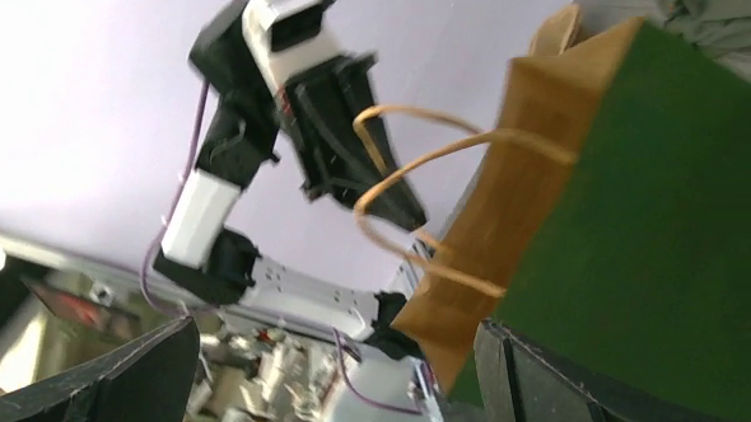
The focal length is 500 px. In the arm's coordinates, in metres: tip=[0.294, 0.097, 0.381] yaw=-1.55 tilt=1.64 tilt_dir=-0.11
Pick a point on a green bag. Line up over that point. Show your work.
Green bag: at (630, 284)
Going straight down, the gripper lands: right of the picture
Offset right in the picture ~ 0.009 m (as if seen from straight overhead; perspective puts the point's pixel left of the landing spot)
Offset up in the picture ~ 0.099 m
Picture right, in the arm's axes = (cos(yaw), sin(yaw)) = (cos(-1.55), sin(-1.55)) = (0.021, -1.000)
Picture up, in the arm's axes = (-sin(yaw), cos(yaw)) = (1.000, 0.021)
Move = offset right * picture right + offset up * picture up = 0.009 * (0.021, -1.000) + 0.099 * (1.000, 0.021) = (0.099, -0.007) m
Target = tip + move = (0.294, 0.097) + (0.099, -0.007) = (0.393, 0.090) m
Length of the move = sqrt(0.099**2 + (-0.007)**2) = 0.099 m
Already lined up (within 0.02 m)? 0.099 >= 0.02, so no
